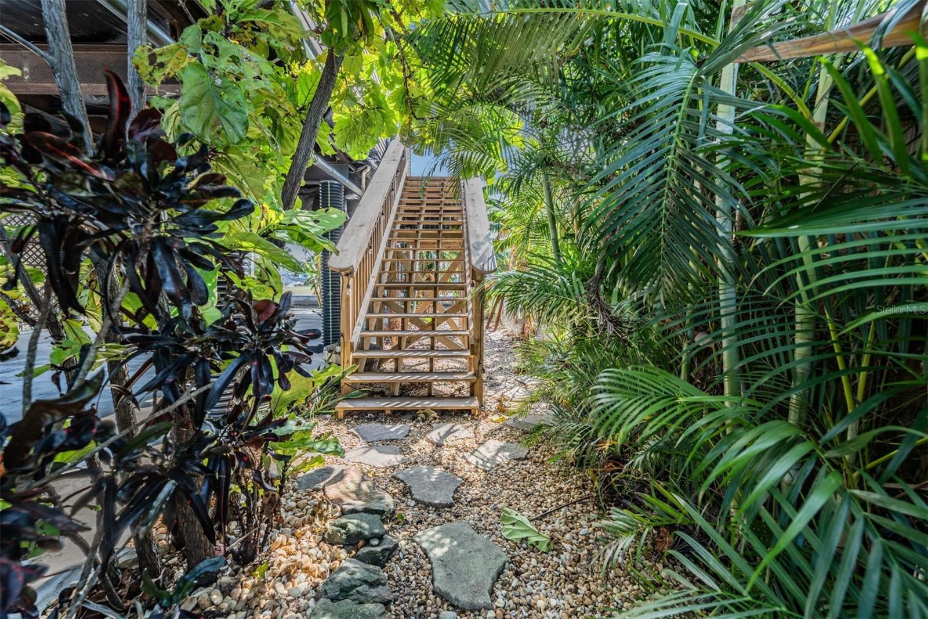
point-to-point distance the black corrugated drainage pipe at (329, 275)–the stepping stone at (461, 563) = 3.13 metres
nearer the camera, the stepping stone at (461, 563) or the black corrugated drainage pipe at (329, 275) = the stepping stone
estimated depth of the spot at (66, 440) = 1.15 metres
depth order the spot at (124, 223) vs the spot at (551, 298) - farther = the spot at (551, 298)
